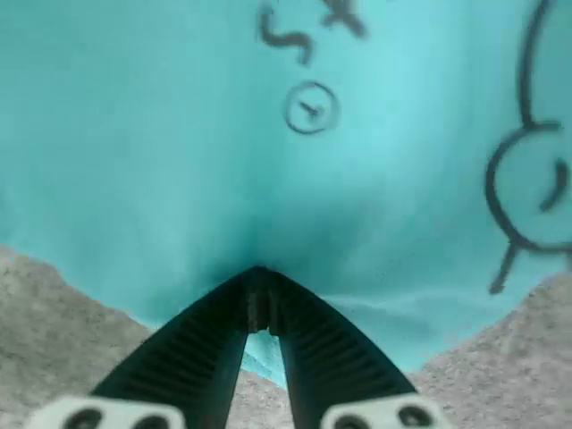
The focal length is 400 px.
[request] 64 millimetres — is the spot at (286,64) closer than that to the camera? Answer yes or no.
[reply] no
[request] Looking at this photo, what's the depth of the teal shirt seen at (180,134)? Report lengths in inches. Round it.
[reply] 4 inches
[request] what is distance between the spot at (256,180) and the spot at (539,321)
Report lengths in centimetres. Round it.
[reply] 11 centimetres
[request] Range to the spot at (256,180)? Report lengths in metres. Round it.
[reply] 0.11 metres
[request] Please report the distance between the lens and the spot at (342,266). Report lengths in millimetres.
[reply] 126 millimetres
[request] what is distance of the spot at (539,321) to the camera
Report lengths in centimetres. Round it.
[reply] 14 centimetres
